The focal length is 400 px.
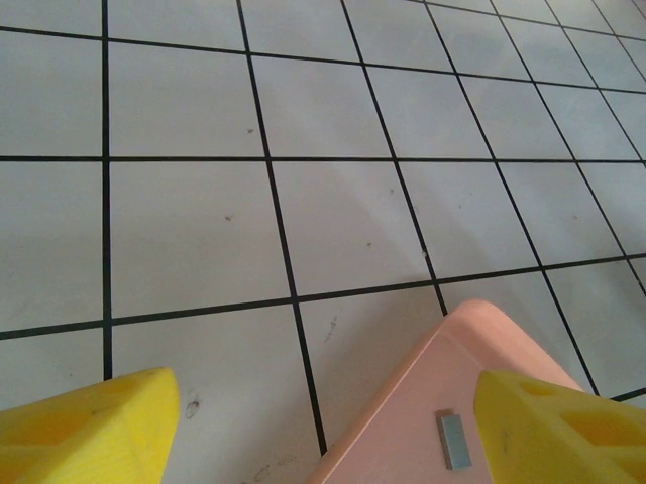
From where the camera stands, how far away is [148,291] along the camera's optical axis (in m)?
0.214

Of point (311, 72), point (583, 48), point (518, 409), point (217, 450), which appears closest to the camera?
point (518, 409)

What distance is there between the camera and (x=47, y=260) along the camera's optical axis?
0.205 metres

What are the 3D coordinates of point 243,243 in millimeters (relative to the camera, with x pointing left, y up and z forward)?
(47, 0, 242)

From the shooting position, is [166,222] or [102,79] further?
[102,79]

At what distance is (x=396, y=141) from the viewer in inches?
12.46

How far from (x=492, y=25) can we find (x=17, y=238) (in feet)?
1.575

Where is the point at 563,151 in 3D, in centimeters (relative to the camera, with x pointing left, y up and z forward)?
(-23.2, 8.9, 37.9)

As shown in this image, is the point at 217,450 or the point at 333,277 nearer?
the point at 217,450

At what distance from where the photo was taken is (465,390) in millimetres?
242

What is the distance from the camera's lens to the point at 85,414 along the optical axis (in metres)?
0.070

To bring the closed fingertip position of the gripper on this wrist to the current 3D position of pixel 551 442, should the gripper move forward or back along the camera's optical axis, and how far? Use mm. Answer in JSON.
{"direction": "back", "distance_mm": 29}

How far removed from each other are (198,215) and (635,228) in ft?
1.255

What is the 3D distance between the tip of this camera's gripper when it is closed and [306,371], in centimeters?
13.3

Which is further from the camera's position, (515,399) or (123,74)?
(123,74)

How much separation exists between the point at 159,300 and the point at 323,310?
0.092 metres

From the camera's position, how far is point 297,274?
243 millimetres

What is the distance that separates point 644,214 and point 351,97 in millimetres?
302

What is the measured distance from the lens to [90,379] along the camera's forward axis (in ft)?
0.620

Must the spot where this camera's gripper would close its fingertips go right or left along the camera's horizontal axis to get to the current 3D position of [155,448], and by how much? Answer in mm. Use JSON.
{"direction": "left", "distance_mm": 36}

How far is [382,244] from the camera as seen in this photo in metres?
0.271

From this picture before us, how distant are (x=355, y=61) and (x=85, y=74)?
20.8cm

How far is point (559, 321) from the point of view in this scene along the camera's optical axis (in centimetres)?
29.0

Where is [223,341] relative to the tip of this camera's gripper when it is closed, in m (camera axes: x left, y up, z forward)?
(0.054, -0.018, 0.121)

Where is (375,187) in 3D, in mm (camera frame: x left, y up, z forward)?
(-40, 42, 291)

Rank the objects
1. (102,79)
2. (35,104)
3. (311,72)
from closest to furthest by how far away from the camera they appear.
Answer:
1. (35,104)
2. (102,79)
3. (311,72)

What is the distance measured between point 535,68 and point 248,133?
339mm
